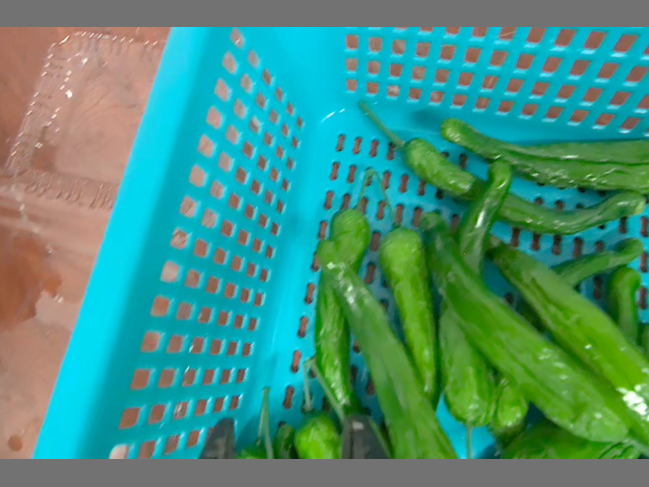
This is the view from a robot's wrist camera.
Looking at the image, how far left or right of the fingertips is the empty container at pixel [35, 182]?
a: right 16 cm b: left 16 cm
b
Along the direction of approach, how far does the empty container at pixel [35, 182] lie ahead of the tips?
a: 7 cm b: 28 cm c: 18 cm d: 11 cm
c
